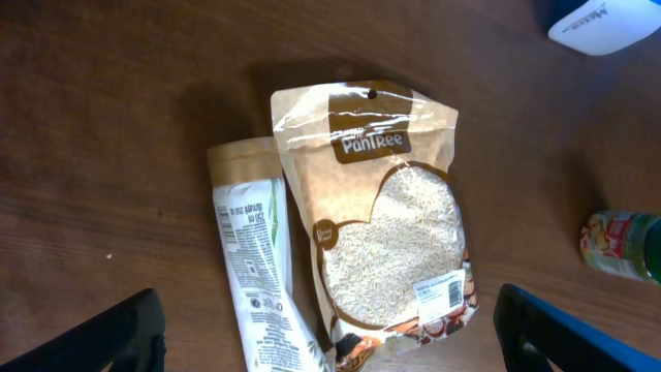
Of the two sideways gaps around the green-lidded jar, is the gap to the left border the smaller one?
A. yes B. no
B
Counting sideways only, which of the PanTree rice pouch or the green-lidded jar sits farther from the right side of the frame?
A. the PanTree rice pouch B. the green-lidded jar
A
